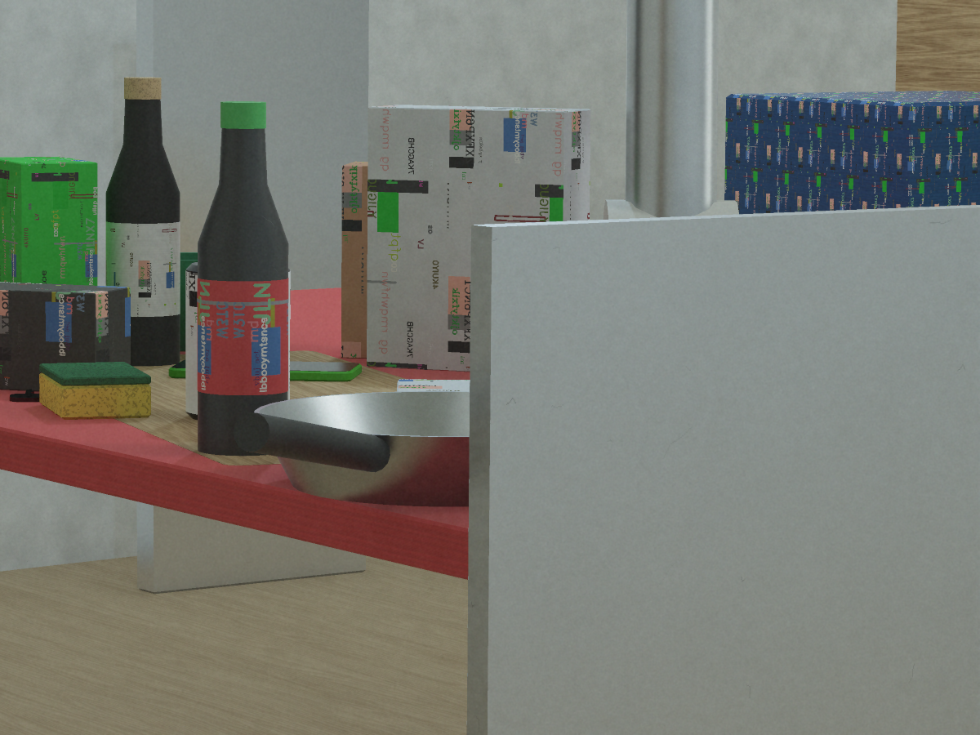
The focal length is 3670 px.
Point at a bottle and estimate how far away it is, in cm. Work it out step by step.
Location: (145, 229)
Endpoints: (106, 221), (180, 221)
Span in pixels = 180 − 106 = 74 px
Actual span ≈ 5.9 cm
Depth = focal length × actual span / span in pixels = 3670 × 5.9 / 74 = 292.6 cm
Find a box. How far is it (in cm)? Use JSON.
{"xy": [438, 204], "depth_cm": 293.4}
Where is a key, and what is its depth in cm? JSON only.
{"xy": [24, 397], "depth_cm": 271.0}
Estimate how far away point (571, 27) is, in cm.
691.1
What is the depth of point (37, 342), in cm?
277.0
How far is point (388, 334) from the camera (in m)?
2.961
